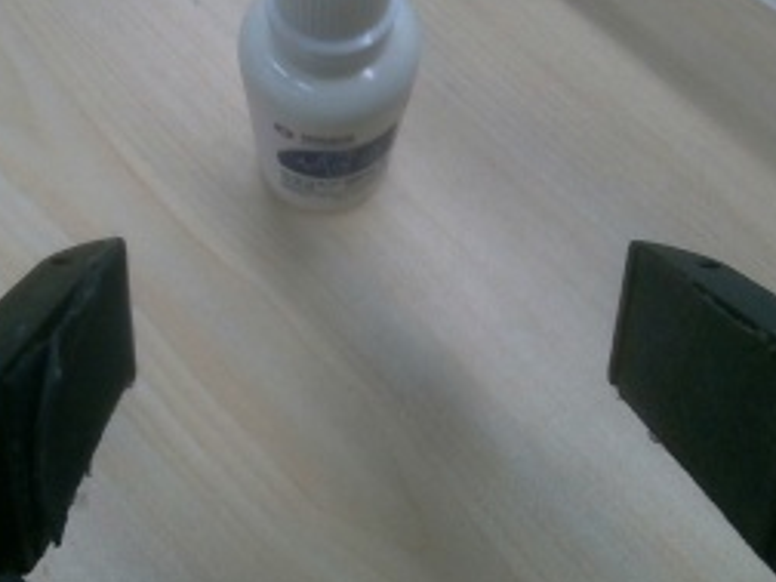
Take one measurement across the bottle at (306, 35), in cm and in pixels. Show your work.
Real size ≈ 2.9 cm
Opposite edges: (241, 35), (420, 35)
Size in pixels = 420 − 241 = 179 px
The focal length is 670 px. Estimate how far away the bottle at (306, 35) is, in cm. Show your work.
Depth = focal length × real size / size in pixels = 670 × 2.9 / 179 = 10.9 cm
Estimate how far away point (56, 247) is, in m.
0.152
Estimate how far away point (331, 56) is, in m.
0.100
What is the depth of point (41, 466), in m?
0.068
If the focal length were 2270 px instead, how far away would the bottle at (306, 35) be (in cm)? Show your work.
Depth = focal length × real size / size in pixels = 2270 × 2.9 / 179 = 36.8 cm
